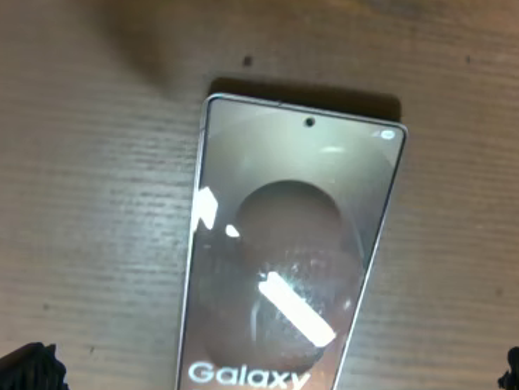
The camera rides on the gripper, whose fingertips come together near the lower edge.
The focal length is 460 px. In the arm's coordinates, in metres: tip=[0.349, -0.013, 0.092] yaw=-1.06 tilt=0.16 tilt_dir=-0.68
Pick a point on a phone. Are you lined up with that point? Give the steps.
Phone: at (297, 164)
Going straight down, the gripper lands at: (256, 206)
Gap right in the image ≈ 0.016 m
Gap up in the image ≈ 0.017 m
Image right, in the arm's axes = (cos(yaw), sin(yaw)) = (cos(-1.06), sin(-1.06)) = (0.489, -0.872)
Image up, in the arm's axes = (-sin(yaw), cos(yaw)) = (0.872, 0.489)
Move = gap right · image right + gap up · image up = 0.016 · (0.489, -0.872) + 0.017 · (0.872, 0.489) = (0.023, -0.006) m
Goal = tip + move = (0.349, -0.013) + (0.023, -0.006) = (0.372, -0.019) m
Distance to move = √(0.023² + (-0.006)²) = 0.024 m
Lined up (within 0.02 m)? 0.024 ≥ 0.02, so no
